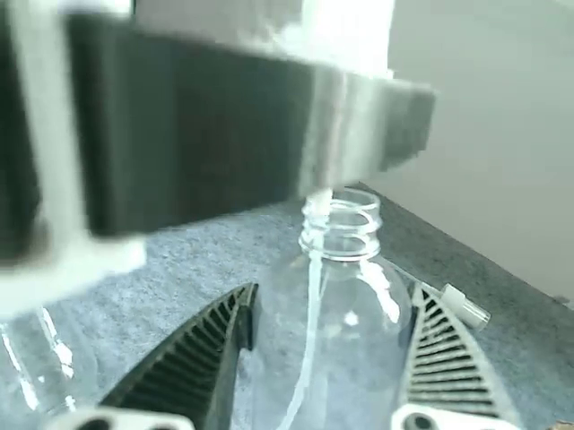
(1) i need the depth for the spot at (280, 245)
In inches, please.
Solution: Somewhere near 13.8 in.
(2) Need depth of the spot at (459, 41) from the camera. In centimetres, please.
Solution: 40.6 cm, roughly.
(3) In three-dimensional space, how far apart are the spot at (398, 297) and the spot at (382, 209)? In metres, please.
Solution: I get 0.362 m.
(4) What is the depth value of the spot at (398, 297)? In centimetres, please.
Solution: Close to 11.3 cm.
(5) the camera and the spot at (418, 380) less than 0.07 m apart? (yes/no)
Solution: No
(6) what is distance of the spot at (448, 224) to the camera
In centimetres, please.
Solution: The depth is 46.4 cm.
